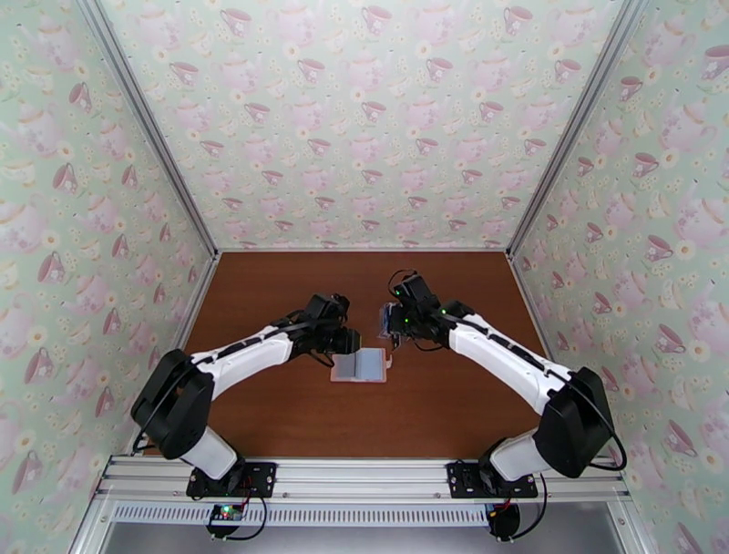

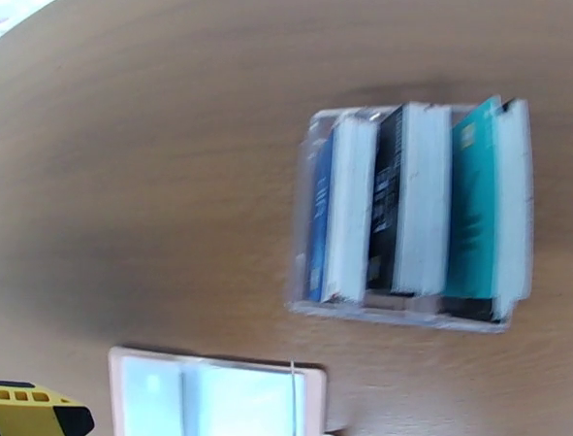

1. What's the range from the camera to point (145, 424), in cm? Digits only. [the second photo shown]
26.1
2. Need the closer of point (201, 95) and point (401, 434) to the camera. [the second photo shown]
point (401, 434)
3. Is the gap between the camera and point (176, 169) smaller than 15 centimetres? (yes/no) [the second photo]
no
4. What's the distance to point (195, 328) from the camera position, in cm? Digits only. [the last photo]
26.4
